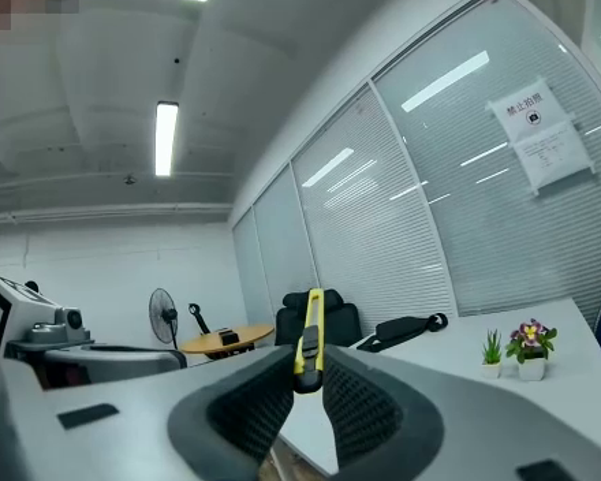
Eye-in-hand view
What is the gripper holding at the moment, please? A yellow and black utility knife.
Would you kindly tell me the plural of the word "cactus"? "Cacti" or "cactuses".
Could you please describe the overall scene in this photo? The photo shows an indoor office-like room with white tables, a dark office chair and a row of glass partition panels along the right side. Two small potted plants sit on the table at the right, and a standing fan and a round wooden-topped table are in the background. In the foreground, a dark two-fingered gripper reaches into the view.
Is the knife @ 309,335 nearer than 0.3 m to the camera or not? yes
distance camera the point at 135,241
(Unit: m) 2.95 m
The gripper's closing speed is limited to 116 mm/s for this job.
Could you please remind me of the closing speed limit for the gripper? 116 mm/s.
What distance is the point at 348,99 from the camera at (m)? 1.36 m
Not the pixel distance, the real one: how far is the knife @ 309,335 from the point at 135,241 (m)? 3.95 m
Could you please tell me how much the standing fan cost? I can't tell its price from the photo.
